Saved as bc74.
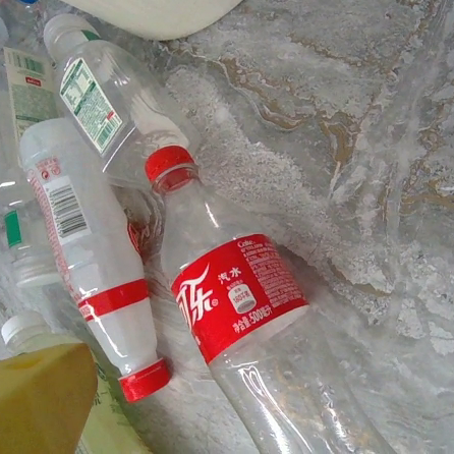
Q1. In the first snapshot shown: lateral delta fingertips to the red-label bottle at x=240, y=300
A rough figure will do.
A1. 0.02 m left

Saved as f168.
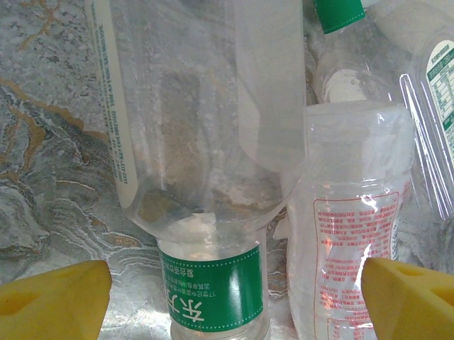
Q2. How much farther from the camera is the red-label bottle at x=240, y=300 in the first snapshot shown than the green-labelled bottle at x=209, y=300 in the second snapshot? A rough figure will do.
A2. 0.10 m

